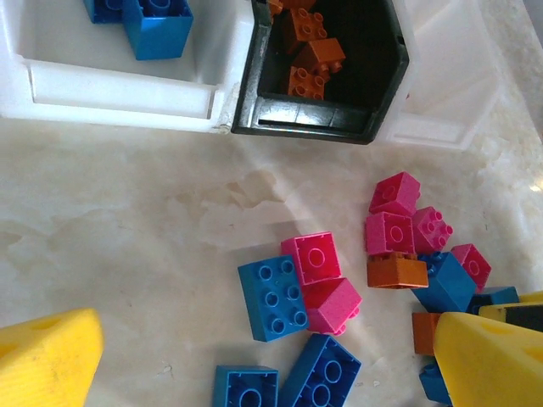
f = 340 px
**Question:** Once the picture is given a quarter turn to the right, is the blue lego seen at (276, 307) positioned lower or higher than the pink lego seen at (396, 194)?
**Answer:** Higher

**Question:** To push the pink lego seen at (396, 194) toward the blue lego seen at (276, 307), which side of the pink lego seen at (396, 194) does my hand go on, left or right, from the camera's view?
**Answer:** Right

